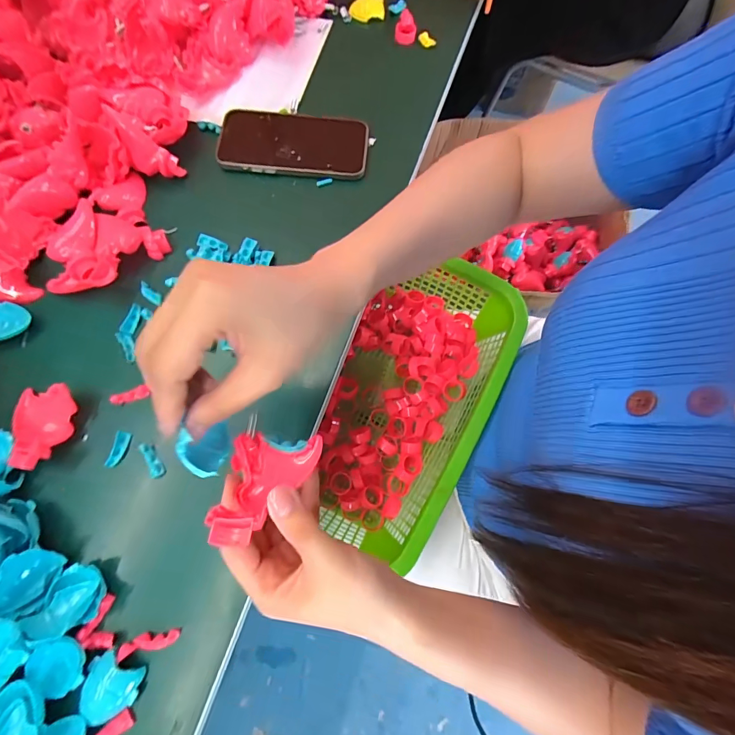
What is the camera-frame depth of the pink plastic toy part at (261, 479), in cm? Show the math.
Opposite edges: (259, 433), (216, 547)
True span parallel to the image plane ≈ 7.6 cm
Span in the image = √((259 - 216)² + (547 - 433)²) = 122 px
Focal length ≈ 380 px
Distance = focal length × true span / span in the image = 380 × 7.6 / 122 = 23.7 cm
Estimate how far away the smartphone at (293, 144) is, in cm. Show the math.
Opposite edges: (218, 138), (367, 151)
True span parallel to the image plane ≈ 16.3 cm
Span in the image = √((367 - 218)² + (151 - 138)²) = 150 px
Distance = focal length × true span / span in the image = 380 × 16.3 / 150 = 41.3 cm
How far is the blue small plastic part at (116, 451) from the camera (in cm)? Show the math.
Opposite edges: (125, 431), (112, 468)
True span parallel to the image plane ≈ 3.2 cm
Span in the image = √((125 - 112)² + (468 - 431)²) = 39 px
Distance = focal length × true span / span in the image = 380 × 3.2 / 39 = 31.2 cm
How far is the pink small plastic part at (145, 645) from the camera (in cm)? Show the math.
Opposite edges: (116, 653), (180, 632)
True span parallel to the image plane ≈ 4.9 cm
Span in the image = √((180 - 116)² + (653 - 632)²) = 67 px
Distance = focal length × true span / span in the image = 380 × 4.9 / 67 = 27.8 cm
